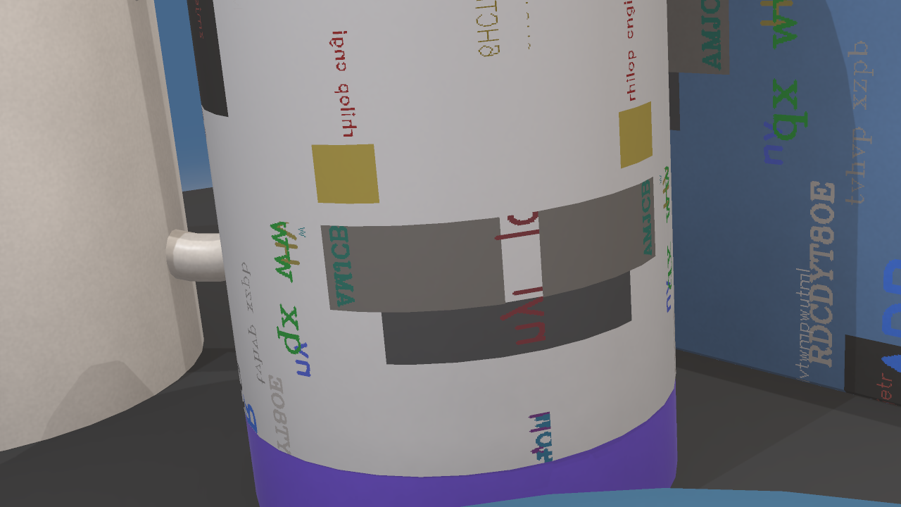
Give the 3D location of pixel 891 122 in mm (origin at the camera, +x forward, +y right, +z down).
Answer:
(184, 71, -21)

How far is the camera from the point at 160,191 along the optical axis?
0.229 metres

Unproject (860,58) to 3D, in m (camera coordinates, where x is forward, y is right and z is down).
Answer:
(0.186, 0.066, -0.032)

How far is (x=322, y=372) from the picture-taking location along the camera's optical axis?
15.4 cm

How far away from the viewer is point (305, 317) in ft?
0.501

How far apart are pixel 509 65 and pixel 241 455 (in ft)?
0.308

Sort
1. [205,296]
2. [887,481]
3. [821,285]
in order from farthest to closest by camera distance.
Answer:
1. [205,296]
2. [821,285]
3. [887,481]

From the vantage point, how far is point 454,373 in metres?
0.149

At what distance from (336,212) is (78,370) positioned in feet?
0.299

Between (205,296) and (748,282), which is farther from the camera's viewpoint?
(205,296)

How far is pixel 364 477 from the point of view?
156mm

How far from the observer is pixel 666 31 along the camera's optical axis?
16.3 cm

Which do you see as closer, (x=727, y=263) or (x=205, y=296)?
(x=727, y=263)

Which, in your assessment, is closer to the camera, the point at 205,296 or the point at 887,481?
the point at 887,481

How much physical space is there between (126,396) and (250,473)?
0.043 m

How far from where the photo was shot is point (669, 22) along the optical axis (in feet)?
0.691

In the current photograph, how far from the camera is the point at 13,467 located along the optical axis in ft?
0.660

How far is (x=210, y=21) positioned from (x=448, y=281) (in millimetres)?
46

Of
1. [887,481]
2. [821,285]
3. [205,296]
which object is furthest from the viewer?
[205,296]

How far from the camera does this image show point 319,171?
14.5 cm

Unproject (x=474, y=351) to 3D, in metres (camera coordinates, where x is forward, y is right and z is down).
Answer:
(0.148, 0.003, 0.013)

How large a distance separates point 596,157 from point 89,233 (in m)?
0.107

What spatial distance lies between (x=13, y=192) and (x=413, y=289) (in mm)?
91
